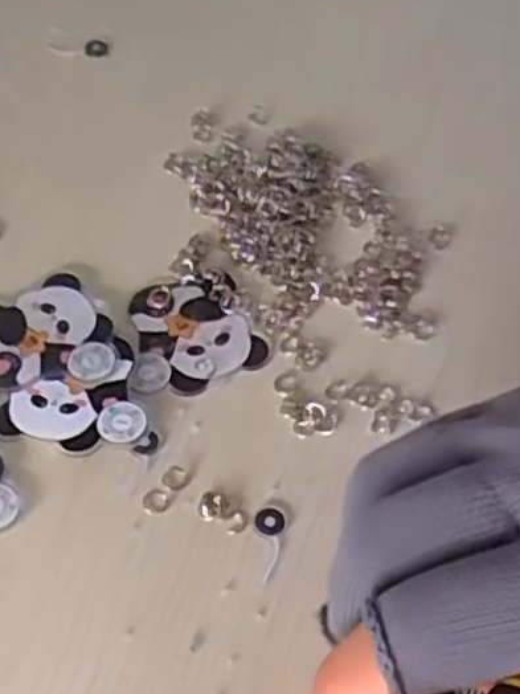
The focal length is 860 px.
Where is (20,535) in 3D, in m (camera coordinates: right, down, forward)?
(-0.073, 0.057, 0.254)

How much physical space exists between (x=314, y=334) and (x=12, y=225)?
0.12 meters

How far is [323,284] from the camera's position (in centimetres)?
31.7

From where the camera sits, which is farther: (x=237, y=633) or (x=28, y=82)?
(x=28, y=82)

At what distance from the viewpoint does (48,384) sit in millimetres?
284

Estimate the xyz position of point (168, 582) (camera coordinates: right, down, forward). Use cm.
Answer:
(-2.7, 7.0, 24.8)

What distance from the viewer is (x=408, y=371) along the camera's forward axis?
0.976 feet

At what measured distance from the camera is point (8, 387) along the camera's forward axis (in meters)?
0.28

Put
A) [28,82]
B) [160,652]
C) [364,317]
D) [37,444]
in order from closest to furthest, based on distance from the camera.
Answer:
[160,652]
[37,444]
[364,317]
[28,82]

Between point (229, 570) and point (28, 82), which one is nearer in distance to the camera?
point (229, 570)

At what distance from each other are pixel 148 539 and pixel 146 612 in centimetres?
2.3

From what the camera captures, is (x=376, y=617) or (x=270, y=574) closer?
(x=376, y=617)

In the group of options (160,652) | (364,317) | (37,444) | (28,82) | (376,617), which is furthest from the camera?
(28,82)

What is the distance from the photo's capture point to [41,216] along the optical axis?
333 mm

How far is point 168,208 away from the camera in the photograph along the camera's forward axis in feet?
1.11

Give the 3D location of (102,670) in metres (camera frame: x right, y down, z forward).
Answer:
(-0.045, 0.092, 0.232)

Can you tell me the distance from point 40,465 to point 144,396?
0.139 feet

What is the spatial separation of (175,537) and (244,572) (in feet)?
0.08

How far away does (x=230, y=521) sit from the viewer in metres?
0.26

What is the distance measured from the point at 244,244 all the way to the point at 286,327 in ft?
0.13

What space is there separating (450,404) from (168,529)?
0.10 m

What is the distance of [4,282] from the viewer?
12.23 inches

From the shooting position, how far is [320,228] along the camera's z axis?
331 millimetres
